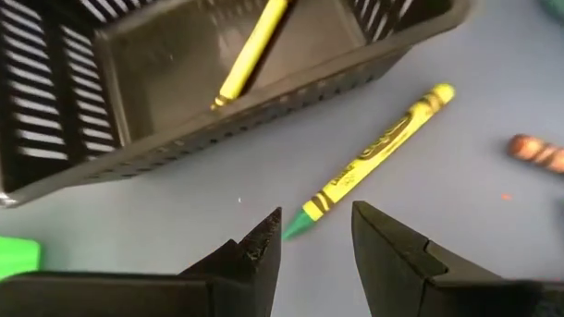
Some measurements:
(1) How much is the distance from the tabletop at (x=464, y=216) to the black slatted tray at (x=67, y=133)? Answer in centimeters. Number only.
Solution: 16.7
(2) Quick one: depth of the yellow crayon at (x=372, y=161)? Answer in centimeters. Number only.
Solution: 12.4
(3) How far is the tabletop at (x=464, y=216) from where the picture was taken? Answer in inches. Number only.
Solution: 4.7
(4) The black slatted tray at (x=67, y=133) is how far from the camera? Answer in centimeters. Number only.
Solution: 12.4
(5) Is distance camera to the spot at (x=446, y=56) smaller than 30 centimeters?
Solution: yes
